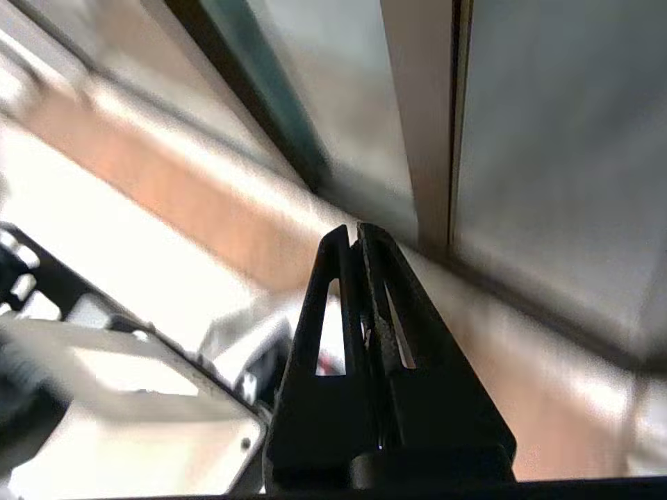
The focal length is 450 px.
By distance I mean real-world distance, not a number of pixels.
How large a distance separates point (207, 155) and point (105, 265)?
19.96 inches

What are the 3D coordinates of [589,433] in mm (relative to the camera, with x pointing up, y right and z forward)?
(-422, 587, 1031)

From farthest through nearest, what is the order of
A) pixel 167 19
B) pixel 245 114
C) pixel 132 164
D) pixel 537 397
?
pixel 132 164 > pixel 537 397 > pixel 245 114 > pixel 167 19

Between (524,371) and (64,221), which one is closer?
(524,371)

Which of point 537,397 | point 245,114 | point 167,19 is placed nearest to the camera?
point 167,19

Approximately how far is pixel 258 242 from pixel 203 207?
235mm

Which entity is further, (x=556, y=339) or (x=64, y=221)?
(x=64, y=221)

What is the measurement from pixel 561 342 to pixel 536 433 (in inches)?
8.96

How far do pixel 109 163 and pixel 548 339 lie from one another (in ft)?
4.936

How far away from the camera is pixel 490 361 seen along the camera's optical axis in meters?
1.131

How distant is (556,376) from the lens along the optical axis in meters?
1.085

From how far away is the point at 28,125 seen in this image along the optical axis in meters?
1.712

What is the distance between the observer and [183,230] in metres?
1.421

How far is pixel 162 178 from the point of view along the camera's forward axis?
149.0 cm

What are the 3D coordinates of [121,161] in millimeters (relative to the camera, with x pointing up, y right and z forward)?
(313, -751, 1552)

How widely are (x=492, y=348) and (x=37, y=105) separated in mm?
1880

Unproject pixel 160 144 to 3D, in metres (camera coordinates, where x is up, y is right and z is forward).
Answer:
(0.367, -0.600, 1.527)

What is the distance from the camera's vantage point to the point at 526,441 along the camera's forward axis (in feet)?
3.457

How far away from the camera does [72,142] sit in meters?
1.641

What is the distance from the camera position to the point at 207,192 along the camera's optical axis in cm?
143.5

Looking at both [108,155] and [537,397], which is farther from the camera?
[108,155]

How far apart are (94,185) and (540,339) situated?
4.951 ft

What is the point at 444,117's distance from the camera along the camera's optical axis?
21.17 inches
